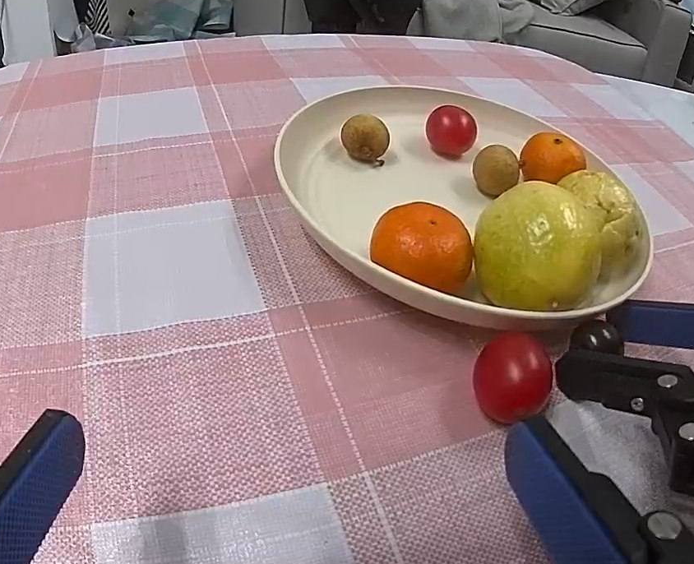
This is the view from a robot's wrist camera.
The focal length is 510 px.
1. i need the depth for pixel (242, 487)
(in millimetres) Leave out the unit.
142
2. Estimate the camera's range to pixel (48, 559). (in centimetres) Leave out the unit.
11.2
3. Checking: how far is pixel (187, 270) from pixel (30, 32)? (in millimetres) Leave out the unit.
1138
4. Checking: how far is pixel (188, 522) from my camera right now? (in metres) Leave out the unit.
0.131
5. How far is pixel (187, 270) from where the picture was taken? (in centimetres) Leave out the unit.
20.5
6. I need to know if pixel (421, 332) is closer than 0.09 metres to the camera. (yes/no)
No
